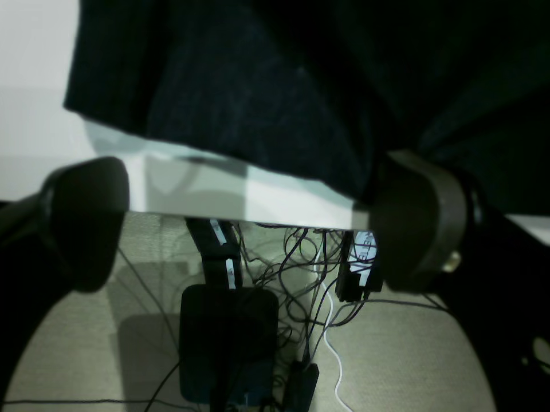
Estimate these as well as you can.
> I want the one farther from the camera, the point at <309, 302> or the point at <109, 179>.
The point at <309, 302>
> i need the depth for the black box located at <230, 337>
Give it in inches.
Around 27.8 in
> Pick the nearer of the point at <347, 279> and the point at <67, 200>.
The point at <67, 200>
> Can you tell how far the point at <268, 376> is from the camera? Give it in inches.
Around 28.5 in
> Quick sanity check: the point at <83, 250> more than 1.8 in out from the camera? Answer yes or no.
Yes
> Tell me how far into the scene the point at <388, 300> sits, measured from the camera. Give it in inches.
Around 29.6 in
